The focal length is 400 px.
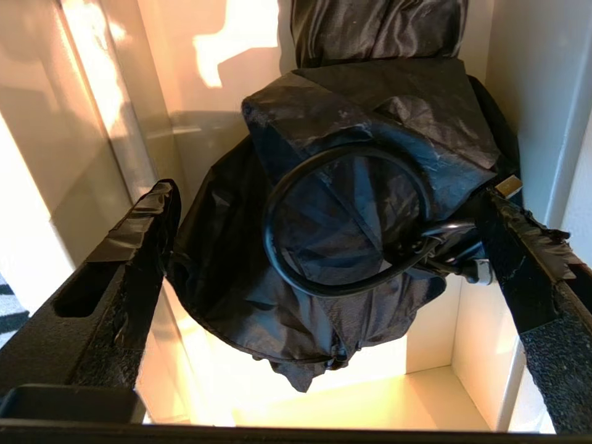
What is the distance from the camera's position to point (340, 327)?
18.8 cm

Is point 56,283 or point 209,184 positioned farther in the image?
point 209,184

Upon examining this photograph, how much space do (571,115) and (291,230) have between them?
124mm

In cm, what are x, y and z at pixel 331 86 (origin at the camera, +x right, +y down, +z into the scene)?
(1.2, -4.8, 14.1)

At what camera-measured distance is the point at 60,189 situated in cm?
10.6

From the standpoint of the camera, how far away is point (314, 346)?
196 millimetres

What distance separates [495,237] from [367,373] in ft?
0.835

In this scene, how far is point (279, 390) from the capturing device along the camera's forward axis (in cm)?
32.5

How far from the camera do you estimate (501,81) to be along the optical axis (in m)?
0.208

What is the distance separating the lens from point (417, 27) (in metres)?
0.154

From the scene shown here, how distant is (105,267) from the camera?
8.9 centimetres

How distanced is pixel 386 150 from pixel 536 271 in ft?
0.208

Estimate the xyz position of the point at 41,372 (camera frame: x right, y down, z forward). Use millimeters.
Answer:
(-41, 24, 63)

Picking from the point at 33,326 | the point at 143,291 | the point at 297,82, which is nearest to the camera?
the point at 33,326

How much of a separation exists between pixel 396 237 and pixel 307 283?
0.147ft

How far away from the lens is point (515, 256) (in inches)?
4.08

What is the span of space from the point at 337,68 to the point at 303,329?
11.4 cm

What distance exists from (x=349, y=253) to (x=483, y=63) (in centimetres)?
13.7

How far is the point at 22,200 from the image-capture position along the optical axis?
3.76 inches

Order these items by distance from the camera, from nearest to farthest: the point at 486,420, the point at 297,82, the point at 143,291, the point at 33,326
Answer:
the point at 33,326, the point at 143,291, the point at 297,82, the point at 486,420

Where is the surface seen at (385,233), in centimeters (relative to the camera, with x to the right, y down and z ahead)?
(3.7, 0.5, 16.6)

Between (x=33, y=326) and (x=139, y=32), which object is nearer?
(x=33, y=326)

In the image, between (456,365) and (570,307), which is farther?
(456,365)
